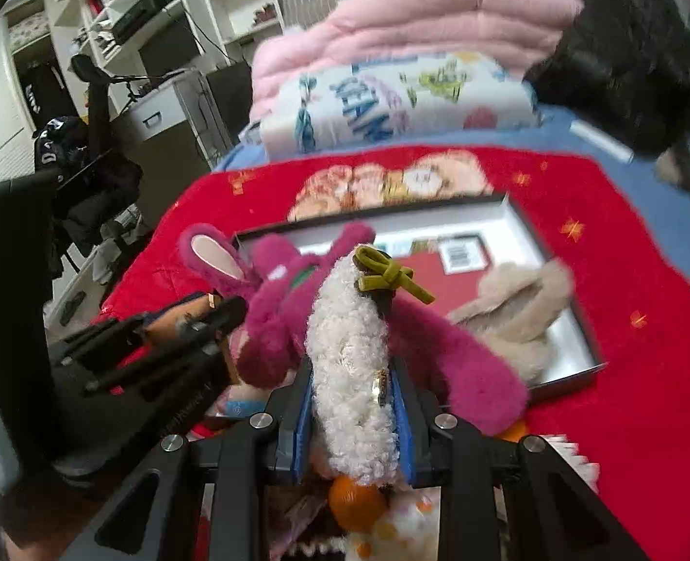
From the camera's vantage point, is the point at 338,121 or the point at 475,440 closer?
the point at 475,440

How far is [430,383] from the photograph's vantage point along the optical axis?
0.169 m

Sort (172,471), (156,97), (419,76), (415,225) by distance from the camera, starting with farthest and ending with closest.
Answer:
(156,97) > (419,76) > (415,225) > (172,471)

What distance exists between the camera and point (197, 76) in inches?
33.02

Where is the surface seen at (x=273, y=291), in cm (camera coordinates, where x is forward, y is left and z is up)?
(21.7, 5.3, -0.8)

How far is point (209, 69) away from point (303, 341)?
119.4cm

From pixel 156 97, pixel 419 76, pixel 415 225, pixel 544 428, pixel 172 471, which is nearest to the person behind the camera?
pixel 172 471

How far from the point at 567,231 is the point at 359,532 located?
34.8 centimetres

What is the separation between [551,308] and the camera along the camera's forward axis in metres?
0.139

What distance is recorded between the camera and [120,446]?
0.201 ft

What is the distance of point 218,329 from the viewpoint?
145 mm

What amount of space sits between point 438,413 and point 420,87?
627 millimetres

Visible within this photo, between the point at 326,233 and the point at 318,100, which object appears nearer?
the point at 326,233

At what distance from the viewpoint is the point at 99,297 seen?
129.3 cm

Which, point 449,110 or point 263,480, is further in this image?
point 449,110

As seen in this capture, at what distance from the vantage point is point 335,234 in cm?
32.4

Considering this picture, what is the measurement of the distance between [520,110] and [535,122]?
0.047 metres

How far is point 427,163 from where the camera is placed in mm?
428

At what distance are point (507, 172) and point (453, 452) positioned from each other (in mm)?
425

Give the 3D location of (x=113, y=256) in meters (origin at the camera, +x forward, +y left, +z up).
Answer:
(1.398, 1.396, 0.154)

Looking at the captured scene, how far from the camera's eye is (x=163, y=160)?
1160 millimetres

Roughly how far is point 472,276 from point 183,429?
25.2cm

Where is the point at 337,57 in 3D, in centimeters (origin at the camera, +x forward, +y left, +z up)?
(75.8, 2.9, 70.8)
